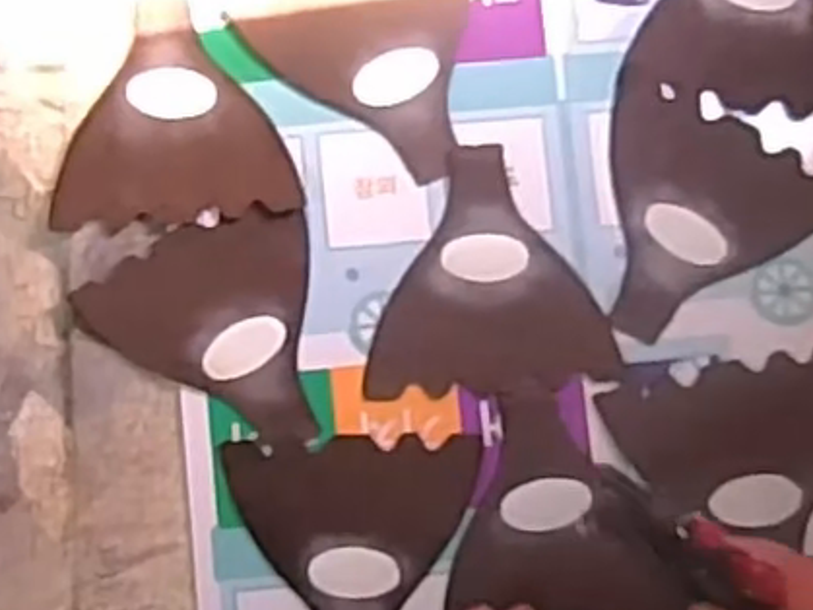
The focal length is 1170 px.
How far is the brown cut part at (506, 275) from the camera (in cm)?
65.9
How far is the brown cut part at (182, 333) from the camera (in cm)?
65.8
